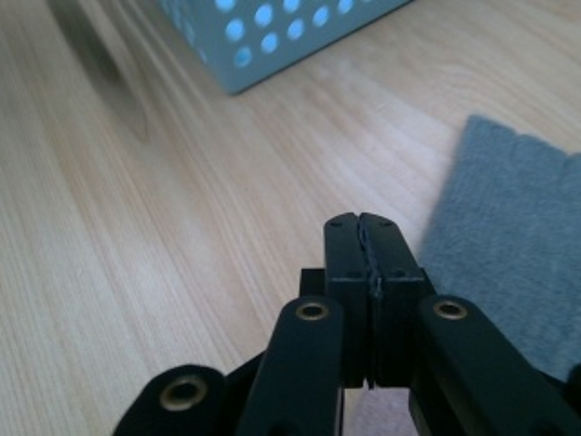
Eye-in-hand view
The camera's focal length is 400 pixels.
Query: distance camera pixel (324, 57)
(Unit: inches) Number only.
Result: 8.4
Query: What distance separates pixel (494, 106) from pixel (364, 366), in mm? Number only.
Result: 164
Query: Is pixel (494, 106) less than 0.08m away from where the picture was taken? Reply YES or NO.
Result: NO
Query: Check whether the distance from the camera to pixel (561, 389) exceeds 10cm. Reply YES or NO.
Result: NO
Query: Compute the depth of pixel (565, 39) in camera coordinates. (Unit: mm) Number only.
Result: 199
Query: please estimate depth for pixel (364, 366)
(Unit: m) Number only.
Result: 0.076
